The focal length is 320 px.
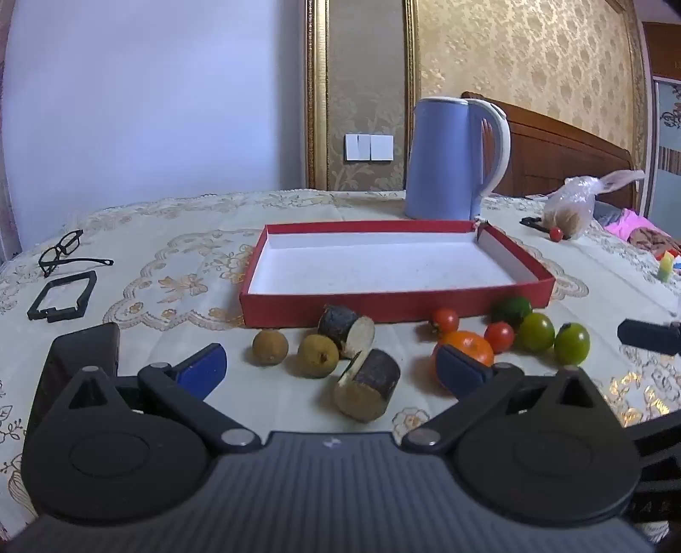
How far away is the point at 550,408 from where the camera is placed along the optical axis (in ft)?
0.198

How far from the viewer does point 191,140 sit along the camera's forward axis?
0.928 metres

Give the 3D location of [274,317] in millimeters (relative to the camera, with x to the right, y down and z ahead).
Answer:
(-48, 41, 262)

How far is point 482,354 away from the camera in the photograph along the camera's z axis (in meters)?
0.189

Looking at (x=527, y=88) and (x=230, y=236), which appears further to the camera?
(x=527, y=88)

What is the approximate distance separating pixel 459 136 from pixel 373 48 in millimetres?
664

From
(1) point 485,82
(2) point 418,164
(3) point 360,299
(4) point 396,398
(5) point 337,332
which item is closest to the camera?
(4) point 396,398

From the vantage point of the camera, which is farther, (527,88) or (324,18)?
(527,88)

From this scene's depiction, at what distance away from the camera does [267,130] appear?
98.8cm

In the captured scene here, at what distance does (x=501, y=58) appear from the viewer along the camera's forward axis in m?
1.027

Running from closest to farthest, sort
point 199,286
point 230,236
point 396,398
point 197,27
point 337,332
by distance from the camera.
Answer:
1. point 396,398
2. point 337,332
3. point 199,286
4. point 230,236
5. point 197,27

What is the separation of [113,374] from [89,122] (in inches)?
42.45

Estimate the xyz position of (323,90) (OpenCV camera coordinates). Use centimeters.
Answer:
(-2.5, -56.1, 88.7)

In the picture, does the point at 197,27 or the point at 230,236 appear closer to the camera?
the point at 230,236

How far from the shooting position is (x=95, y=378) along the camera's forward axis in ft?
0.234

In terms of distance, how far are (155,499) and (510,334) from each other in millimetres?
257

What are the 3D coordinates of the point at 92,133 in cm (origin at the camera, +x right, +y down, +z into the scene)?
(-83.1, -47.3, 79.7)

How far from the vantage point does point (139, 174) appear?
2.995 ft

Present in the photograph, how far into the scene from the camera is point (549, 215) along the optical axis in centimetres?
50.6

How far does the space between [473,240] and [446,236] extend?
0.152 ft

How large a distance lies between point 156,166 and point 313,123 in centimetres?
55.1

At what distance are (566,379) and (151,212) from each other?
2.484ft

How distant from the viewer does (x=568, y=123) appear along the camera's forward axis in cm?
124.9
